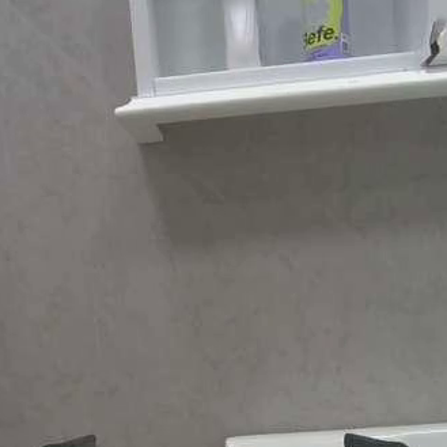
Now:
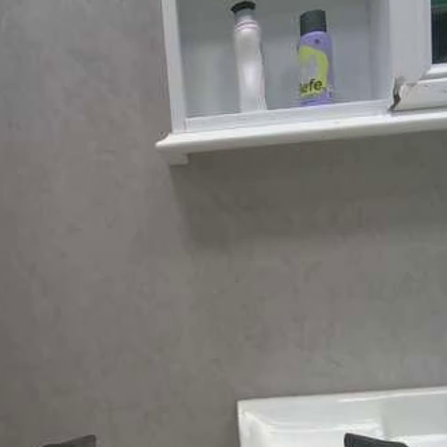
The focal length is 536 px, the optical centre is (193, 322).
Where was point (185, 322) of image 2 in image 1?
[160, 340]
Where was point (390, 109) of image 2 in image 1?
[425, 63]
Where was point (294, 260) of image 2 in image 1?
[296, 262]
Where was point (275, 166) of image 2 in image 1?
[272, 144]
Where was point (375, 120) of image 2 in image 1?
[404, 78]
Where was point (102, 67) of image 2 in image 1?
[54, 18]
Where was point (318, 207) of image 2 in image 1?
[327, 195]
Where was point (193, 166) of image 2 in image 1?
[168, 144]
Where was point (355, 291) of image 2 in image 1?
[372, 301]
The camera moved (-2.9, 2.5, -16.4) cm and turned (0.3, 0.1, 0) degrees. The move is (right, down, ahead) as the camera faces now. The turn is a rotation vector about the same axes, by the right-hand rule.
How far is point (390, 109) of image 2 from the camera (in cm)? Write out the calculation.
Match in image 1: (425, 63)
Lens distortion: small
Without the rotation = (425, 63) rotated by (-0.3, -0.1, 0) degrees = (423, 67)
Disparity in y = 67 - 109 = -42 px
Pixels from centre = 67 - 322 = -255 px
Depth = (focal length * move down - pixels from centre * move ahead) / disparity = (536 * 2.5 - (-255) * (-16.4)) / (-42) = (1340 - 4182) / (-42) = -2842 / (-42) = 67.7 cm
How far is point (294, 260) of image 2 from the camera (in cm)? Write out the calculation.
Match in image 1: (296, 262)
Lens distortion: small
Without the rotation = (296, 262) rotated by (-0.3, -0.1, 0) degrees = (295, 265)
Disparity in y = 265 - 260 = 5 px, too small to triangulate
Depth: about 80.7 cm
